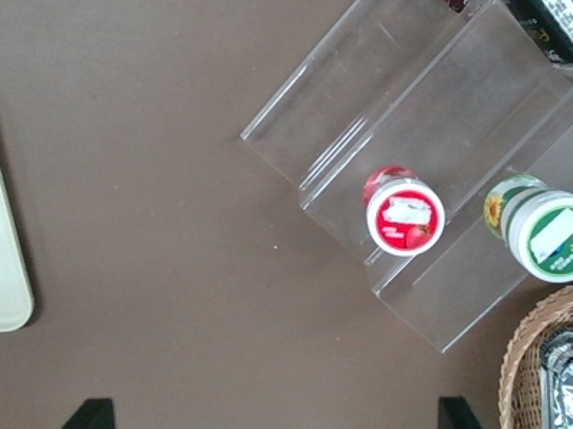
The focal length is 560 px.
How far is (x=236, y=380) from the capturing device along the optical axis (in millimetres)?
621

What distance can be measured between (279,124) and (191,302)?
0.699 feet

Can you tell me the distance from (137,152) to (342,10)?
9.65 inches

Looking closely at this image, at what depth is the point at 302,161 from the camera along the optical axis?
55.5 centimetres

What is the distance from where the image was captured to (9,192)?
583mm

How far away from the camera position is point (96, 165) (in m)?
0.570

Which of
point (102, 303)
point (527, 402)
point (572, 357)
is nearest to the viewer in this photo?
point (572, 357)

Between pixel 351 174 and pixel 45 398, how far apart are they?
16.95 inches

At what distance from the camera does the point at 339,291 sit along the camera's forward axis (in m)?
0.587

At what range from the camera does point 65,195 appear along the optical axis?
0.580m

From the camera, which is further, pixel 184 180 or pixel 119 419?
pixel 119 419

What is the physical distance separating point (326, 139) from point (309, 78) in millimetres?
62

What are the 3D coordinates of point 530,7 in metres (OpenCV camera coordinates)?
(0.173, -0.146, 0.380)

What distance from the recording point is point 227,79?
1.771 ft

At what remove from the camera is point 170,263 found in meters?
0.591

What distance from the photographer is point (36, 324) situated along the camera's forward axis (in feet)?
2.030

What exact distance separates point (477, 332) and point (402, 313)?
0.204 metres

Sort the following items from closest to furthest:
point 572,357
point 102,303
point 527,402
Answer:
point 572,357
point 527,402
point 102,303

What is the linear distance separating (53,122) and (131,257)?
157 mm

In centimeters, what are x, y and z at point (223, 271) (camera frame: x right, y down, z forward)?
(-6.6, 6.1, 59.0)

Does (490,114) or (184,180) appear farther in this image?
(184,180)

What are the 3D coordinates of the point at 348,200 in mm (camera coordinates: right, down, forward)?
(63, -15, 561)

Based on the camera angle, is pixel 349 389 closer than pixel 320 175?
No
